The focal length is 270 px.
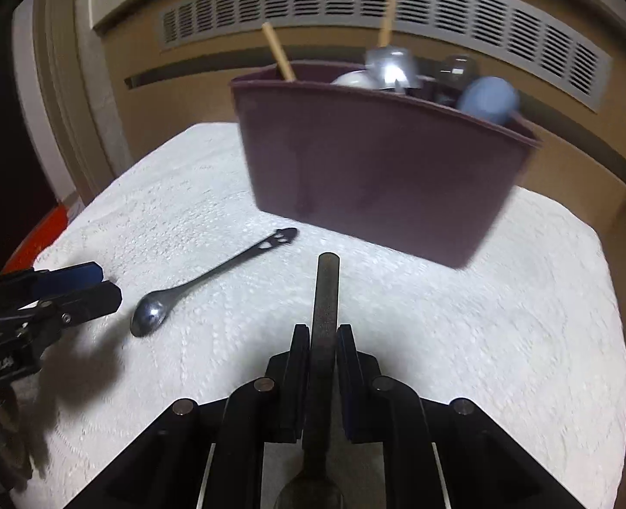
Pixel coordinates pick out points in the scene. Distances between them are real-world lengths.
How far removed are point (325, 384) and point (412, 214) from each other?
108 millimetres

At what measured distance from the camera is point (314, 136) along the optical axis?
5.51 inches

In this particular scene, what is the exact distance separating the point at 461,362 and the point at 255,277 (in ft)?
0.442

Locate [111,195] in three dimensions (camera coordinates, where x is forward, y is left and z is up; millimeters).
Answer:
(242, 237, 71)

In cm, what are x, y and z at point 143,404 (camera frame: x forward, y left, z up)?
(10.8, 9.6, -8.2)

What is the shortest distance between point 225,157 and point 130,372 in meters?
0.233

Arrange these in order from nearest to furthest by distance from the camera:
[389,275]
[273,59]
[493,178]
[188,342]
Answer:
[493,178] < [188,342] < [389,275] < [273,59]

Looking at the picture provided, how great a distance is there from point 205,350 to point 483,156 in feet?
0.588

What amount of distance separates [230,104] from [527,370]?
17.15 inches

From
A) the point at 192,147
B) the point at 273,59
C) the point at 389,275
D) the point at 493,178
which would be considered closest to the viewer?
the point at 493,178

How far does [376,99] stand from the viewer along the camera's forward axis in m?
0.110

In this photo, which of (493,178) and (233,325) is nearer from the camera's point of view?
(493,178)

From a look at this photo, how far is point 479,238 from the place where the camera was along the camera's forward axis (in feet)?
0.467

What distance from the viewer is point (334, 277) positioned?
160mm

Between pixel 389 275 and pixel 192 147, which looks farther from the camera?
pixel 192 147

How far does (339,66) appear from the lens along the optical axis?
6.52 inches

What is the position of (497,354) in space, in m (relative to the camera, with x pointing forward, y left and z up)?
(0.123, -0.110, -0.059)

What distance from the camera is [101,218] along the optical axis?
21.4cm

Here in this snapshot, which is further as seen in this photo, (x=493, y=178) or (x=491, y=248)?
(x=491, y=248)

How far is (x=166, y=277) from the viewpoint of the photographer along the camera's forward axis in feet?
0.548

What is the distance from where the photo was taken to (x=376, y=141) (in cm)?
12.7

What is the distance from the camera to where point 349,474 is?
0.289 ft

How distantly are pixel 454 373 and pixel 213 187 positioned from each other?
24.2 centimetres
